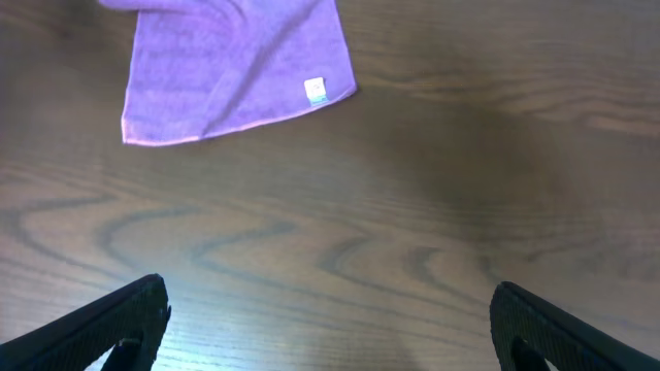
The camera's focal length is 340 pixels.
<question>Straight-line from the fingertips, is the small white tag at most 20 inches away? Yes or no?</question>
<answer>Yes.</answer>
<question>Gripper should approach the cloth @ <230, 55>. Up or down in the image?</question>
<answer>Up.</answer>
<question>If the camera-carrying gripper advances 30 inches, do the fingertips stop short of the point even with the cloth @ <230, 55>? Yes or no?</question>
<answer>No.</answer>
